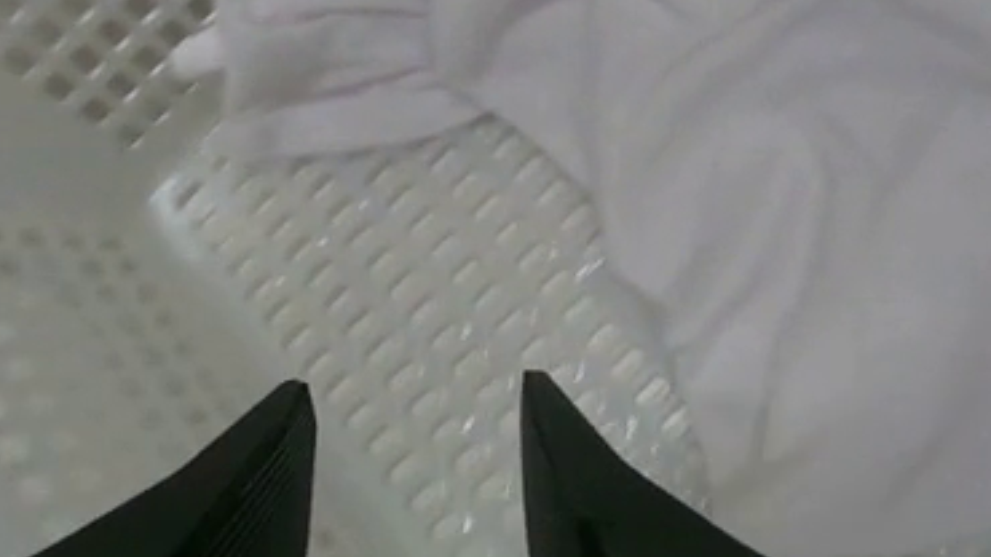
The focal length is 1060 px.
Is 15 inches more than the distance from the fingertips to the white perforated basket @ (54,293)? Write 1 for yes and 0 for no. 1
